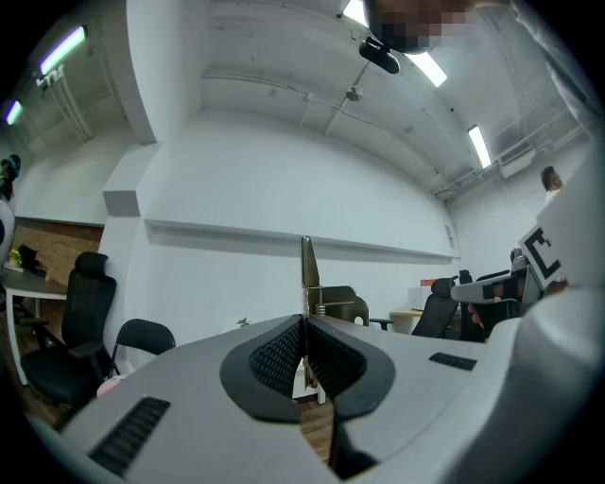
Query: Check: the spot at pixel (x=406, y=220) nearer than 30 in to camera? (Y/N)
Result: N.
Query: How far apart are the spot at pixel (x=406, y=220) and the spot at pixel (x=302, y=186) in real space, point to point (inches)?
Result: About 62.4 in, straight-line.
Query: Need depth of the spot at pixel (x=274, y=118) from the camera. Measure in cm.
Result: The depth is 151.4 cm.
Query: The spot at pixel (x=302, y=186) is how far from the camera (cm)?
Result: That's 127.4 cm.
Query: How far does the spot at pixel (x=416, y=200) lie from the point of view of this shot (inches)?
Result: Roughly 82.5 in.
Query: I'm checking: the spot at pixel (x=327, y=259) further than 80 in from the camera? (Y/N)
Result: N.
